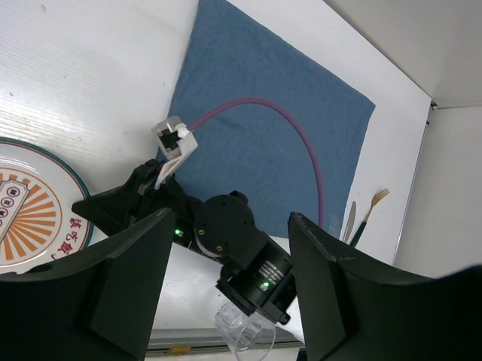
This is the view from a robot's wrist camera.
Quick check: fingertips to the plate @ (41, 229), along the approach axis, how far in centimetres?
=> 11.4 cm
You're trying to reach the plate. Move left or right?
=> left
